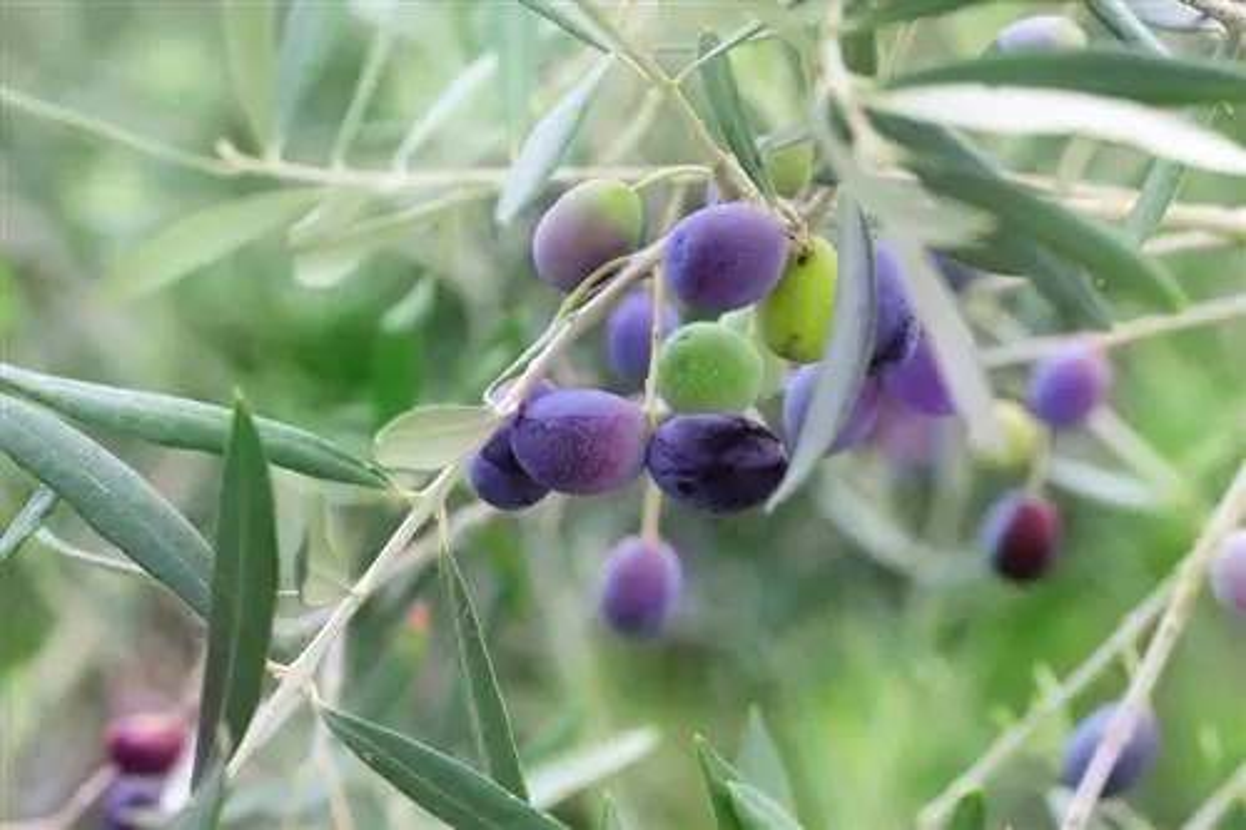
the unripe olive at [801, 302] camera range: 46 centimeters
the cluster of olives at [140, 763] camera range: 70 centimeters
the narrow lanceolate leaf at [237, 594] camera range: 44 centimeters
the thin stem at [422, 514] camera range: 47 centimeters
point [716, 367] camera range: 46 centimeters
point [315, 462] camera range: 49 centimeters
